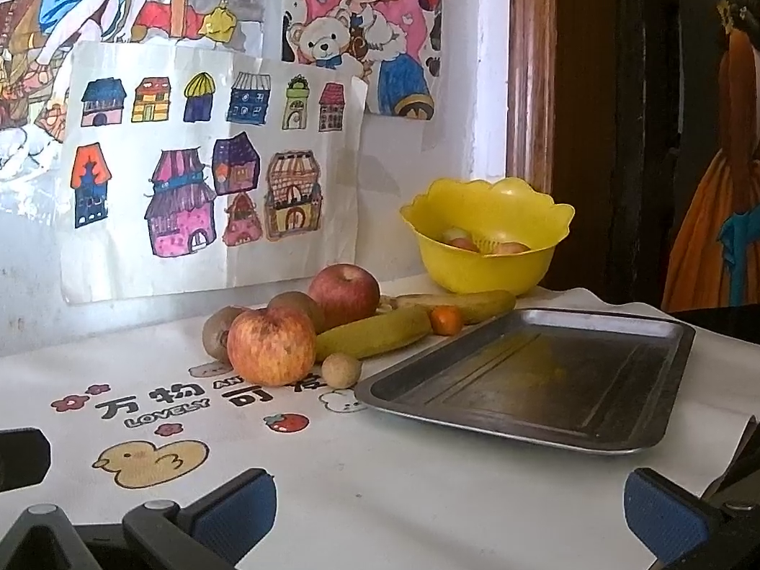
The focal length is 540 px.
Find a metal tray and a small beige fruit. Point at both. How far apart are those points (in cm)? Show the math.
Metal tray: at (538, 377), depth ≈ 41.9 cm
Small beige fruit: at (341, 370), depth ≈ 38.9 cm
Offset in the image plane ≈ 14.8 cm
Depth offset = 41.9 - 38.9 = 3.0 cm
Distance = √(offset in the image plane² + depth offset²) = √(14.8² + 3.0²) = 15.1 cm
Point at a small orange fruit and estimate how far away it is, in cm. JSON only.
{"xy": [446, 320], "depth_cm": 52.4}
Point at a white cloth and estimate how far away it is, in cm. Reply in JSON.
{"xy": [444, 482], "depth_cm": 27.7}
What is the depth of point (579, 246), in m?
0.83
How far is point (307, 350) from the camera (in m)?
0.39
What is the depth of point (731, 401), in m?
0.39
